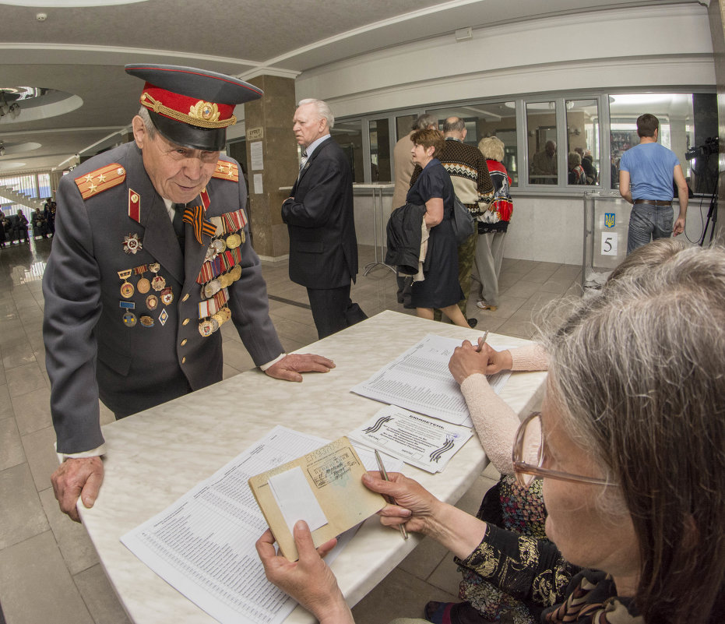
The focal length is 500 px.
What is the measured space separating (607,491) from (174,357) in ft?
4.22

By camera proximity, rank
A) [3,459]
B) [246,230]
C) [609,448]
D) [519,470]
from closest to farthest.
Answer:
[609,448]
[519,470]
[246,230]
[3,459]

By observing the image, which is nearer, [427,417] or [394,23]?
[427,417]

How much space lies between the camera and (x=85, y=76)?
7.96m

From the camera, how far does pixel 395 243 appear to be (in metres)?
3.46

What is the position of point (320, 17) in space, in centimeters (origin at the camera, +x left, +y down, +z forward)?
(47, -332, 569)

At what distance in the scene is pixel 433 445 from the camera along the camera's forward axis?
3.86ft

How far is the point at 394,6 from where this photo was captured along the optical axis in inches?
215

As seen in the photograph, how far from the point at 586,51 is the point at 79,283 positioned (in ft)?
20.5

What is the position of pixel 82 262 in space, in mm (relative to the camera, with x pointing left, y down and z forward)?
(691, -121, 1249)

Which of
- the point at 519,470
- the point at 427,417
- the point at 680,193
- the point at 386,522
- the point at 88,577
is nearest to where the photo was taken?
the point at 519,470

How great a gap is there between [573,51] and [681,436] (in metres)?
6.50

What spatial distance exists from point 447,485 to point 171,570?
545mm

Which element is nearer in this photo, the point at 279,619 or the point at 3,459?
the point at 279,619

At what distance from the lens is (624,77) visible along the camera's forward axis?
575 centimetres

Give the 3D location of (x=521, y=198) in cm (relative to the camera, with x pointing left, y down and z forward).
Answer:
(-221, -158, 703)

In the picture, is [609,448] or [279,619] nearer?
[609,448]

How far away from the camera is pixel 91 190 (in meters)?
1.28

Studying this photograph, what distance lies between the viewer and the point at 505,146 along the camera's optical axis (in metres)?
7.11

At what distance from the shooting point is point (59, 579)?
1.96 meters

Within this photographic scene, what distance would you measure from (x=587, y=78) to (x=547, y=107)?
2.11ft

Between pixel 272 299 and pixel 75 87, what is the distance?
601cm

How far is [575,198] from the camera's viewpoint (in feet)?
21.4
